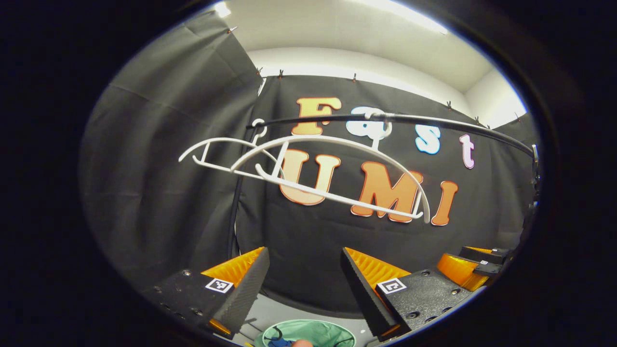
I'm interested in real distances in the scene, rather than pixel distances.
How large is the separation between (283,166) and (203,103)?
1.748 feet

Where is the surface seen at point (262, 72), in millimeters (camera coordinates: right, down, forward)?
(-326, -858, 855)

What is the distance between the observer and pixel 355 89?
0.750m

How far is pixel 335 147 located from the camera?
0.753 metres

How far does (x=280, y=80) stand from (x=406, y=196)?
109.4 centimetres

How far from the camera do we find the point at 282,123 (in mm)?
359

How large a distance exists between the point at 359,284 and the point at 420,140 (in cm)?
85.5

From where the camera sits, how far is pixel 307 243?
0.704 m

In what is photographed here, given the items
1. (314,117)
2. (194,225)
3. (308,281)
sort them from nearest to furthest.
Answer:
1. (314,117)
2. (194,225)
3. (308,281)

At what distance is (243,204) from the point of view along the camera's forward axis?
31.85 inches

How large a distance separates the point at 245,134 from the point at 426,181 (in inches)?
40.88

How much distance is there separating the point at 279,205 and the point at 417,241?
763 millimetres

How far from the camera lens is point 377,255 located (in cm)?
60.7

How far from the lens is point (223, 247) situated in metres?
0.706

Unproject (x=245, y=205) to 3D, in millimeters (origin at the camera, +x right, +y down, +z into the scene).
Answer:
(-353, 190, 809)

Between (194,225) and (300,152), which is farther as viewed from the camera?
(300,152)

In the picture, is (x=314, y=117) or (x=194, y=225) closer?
(x=314, y=117)

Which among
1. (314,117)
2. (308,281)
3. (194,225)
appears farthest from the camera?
(308,281)

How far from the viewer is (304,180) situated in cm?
76.4

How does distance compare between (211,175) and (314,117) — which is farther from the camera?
(211,175)

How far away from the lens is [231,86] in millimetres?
592

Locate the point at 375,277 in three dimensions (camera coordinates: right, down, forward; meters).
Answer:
(0.053, 0.090, 0.085)
